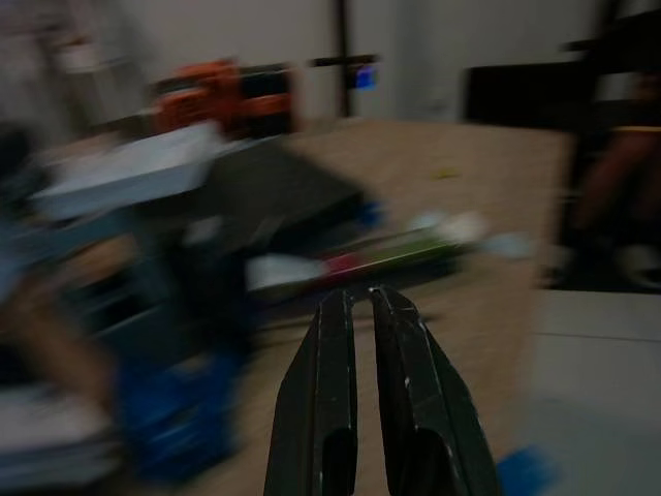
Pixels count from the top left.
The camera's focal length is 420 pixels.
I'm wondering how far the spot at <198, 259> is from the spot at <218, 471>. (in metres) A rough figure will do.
0.11 m
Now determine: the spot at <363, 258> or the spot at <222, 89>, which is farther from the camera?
the spot at <222, 89>
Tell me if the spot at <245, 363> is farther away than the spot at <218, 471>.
yes
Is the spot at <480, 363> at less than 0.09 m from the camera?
no
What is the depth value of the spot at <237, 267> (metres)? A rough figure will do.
0.26 m
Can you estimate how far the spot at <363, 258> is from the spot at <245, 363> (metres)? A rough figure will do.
0.10 m
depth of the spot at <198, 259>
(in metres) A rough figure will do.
0.24 m
